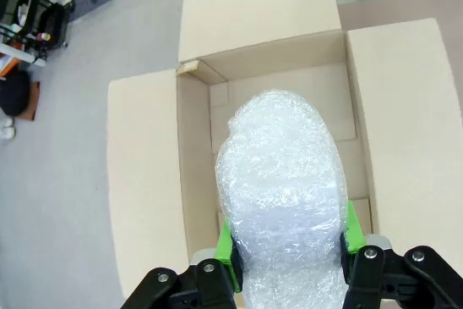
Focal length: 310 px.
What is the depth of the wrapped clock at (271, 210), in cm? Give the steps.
Physical size ≈ 5.2 cm
Edges: (226, 219), (347, 197)
Size in the image = √((347 - 226)² + (219 - 197)²) = 123 px
Distance from the camera = focal length × physical size / size in the image = 310 × 5.2 / 123 = 13.1 cm
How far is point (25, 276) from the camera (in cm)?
190.6
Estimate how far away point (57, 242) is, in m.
1.773
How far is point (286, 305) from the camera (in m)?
0.132
